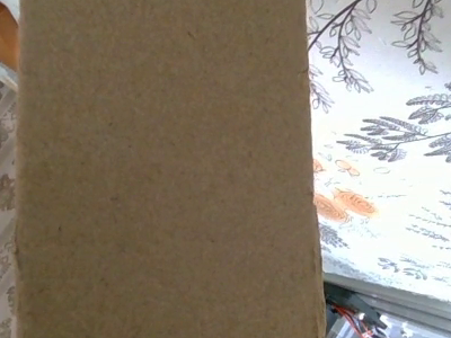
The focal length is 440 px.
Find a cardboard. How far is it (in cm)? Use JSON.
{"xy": [171, 286], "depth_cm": 6.0}
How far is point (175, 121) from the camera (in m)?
0.06
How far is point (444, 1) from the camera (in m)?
0.11
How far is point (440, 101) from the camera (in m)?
0.14
